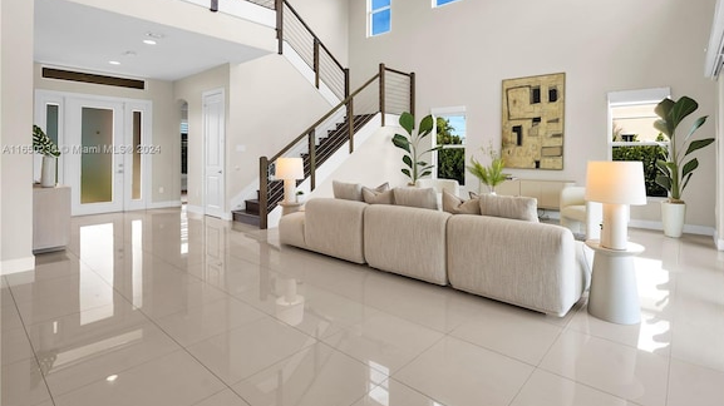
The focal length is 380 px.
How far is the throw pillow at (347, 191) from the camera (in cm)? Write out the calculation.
Endpoints: (332, 189), (362, 193)
Physical size ≈ 35.1 cm
Size in the image = √((362 - 332)² + (193 - 189)²) = 30 px
Distance from the camera = focal length · physical size / size in the image = 380 · 35.1 / 30 = 444.6 cm
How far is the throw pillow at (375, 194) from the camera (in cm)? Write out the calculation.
Endpoints: (361, 194), (393, 194)
Physical size ≈ 34.3 cm
Size in the image = 393 - 361 = 32 px
Distance from the camera = focal length · physical size / size in the image = 380 · 34.3 / 32 = 407.3 cm
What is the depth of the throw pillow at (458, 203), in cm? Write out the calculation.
Endpoints: (441, 201), (480, 209)
Physical size ≈ 36.2 cm
Size in the image = √((480 - 441)² + (209 - 201)²) = 40 px
Distance from the camera = focal length · physical size / size in the image = 380 · 36.2 / 40 = 343.9 cm
